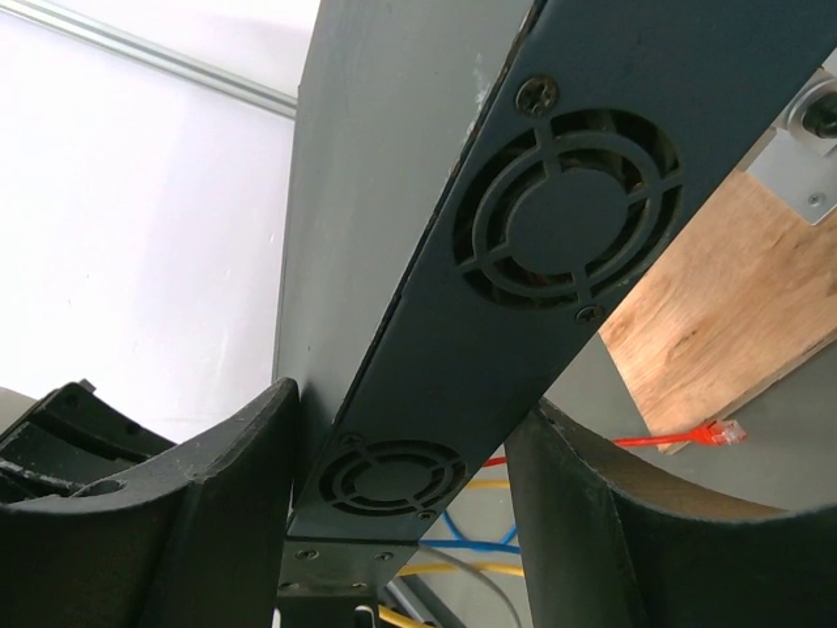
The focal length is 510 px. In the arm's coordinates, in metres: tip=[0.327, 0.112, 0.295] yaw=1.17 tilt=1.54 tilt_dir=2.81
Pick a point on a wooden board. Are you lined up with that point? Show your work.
Wooden board: at (734, 308)
Going straight down, the gripper lands at: (405, 387)
Error right in the picture ≈ -0.025 m, after correcting for the viewing angle (in raw pixels, the point is right of the landing spot)
Error up in the picture ≈ 0.139 m
Picture right, in the arm's axes = (cos(yaw), sin(yaw)) = (cos(1.17), sin(1.17)) = (0.390, 0.921)
Picture up, in the arm's axes = (-sin(yaw), cos(yaw)) = (-0.921, 0.390)
Move = error right * picture right + error up * picture up = -0.025 * (0.390, 0.921) + 0.139 * (-0.921, 0.390) = (-0.138, 0.031) m
Target = tip + move = (0.327, 0.112) + (-0.138, 0.031) = (0.189, 0.143) m
Distance to move = sqrt((-0.138)^2 + 0.031^2) = 0.141 m
Lined up (within 0.02 m)? 0.141 >= 0.02, so no
